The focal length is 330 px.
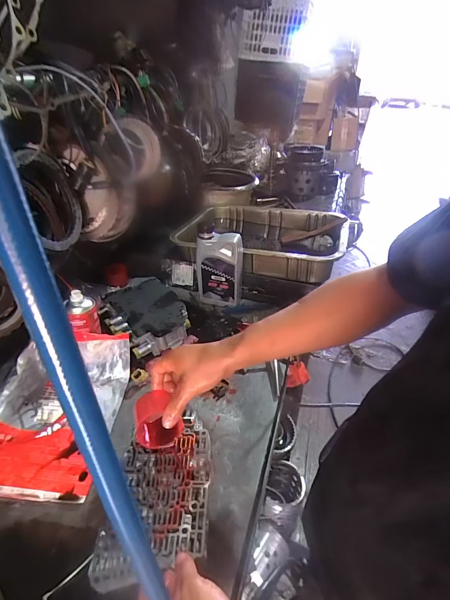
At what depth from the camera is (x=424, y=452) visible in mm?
251

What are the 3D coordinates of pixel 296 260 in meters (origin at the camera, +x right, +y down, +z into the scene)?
(0.175, -0.098, 0.813)

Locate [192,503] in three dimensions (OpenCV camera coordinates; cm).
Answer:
(-4.4, 27.6, 44.9)

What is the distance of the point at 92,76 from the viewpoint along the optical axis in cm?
65.1

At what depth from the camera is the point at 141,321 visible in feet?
2.509

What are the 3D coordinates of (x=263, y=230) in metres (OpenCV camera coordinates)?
(0.135, -0.242, 1.146)

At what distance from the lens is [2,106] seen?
1.457 ft

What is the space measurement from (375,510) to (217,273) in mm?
629

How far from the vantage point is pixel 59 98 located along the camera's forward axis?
59.7cm

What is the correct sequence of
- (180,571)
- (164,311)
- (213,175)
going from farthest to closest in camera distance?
(213,175) → (164,311) → (180,571)

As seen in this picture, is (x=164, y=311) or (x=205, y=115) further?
(x=205, y=115)

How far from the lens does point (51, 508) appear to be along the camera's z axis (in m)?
0.514

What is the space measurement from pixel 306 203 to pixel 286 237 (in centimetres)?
51.1

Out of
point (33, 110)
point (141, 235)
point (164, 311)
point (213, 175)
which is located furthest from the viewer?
point (213, 175)

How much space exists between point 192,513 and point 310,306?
32.1cm

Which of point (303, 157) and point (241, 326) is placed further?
point (303, 157)

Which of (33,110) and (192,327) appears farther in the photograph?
(192,327)

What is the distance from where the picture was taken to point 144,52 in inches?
35.65

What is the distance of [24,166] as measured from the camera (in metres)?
0.563

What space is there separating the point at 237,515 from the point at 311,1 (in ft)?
6.510

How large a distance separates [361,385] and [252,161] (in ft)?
3.986

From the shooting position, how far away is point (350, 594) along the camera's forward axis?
0.279 meters

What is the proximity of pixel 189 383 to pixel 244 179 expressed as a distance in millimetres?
1099
